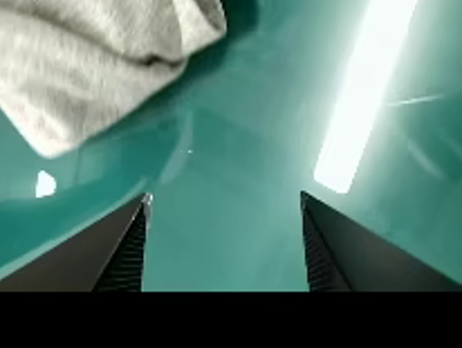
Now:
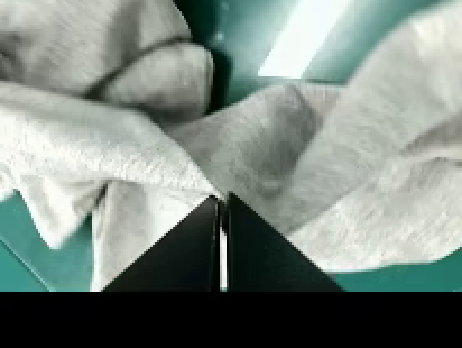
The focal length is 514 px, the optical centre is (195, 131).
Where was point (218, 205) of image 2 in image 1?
on the gripper
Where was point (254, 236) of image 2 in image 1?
on the gripper
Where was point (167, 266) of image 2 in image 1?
on the gripper
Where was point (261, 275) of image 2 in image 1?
on the gripper
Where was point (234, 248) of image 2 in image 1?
on the gripper
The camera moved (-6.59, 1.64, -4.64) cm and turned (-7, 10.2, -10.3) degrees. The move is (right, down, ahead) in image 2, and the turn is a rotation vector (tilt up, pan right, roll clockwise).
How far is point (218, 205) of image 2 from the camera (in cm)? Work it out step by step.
In image 1: it moves with the camera, so can't triangulate
Estimated depth ≈ 15.5 cm
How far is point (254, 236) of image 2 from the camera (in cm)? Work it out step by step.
In image 1: it moves with the camera, so can't triangulate
Estimated depth ≈ 12.9 cm
